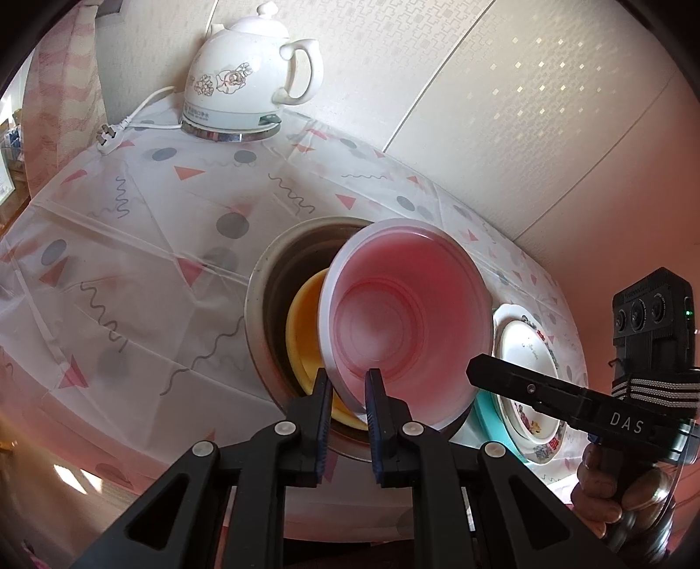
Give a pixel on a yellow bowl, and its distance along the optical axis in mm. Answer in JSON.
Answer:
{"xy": [306, 333], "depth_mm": 152}

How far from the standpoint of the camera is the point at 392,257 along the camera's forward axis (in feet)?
0.522

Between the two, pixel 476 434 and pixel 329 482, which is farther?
pixel 476 434

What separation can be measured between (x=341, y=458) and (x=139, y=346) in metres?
0.157

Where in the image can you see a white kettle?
(245, 83)

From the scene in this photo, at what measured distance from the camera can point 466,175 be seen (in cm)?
45.2

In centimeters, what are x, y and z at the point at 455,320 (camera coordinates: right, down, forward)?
(7.1, 0.9, 16.7)

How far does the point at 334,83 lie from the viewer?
330 mm

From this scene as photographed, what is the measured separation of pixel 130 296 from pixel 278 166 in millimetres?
222

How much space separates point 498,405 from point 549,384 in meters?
0.114

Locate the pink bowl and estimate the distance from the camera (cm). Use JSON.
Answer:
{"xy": [403, 324], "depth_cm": 17.8}

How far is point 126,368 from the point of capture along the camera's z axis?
126 millimetres

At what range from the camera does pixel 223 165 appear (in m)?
0.248

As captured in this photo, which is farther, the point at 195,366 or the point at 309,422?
the point at 195,366

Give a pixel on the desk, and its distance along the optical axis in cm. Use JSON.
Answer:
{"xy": [131, 245], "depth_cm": 16.3}

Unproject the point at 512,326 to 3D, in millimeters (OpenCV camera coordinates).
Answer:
(191, 24, 270)

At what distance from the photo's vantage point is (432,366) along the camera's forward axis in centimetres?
16.8

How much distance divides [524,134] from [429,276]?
1.468 feet

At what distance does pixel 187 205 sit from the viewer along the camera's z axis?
204mm

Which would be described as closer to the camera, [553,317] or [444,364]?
[444,364]

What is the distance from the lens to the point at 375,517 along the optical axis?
147 millimetres

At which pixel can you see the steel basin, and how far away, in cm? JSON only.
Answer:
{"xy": [271, 280], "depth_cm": 15.3}

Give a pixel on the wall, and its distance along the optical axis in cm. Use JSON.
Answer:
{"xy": [503, 110], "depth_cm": 31.8}
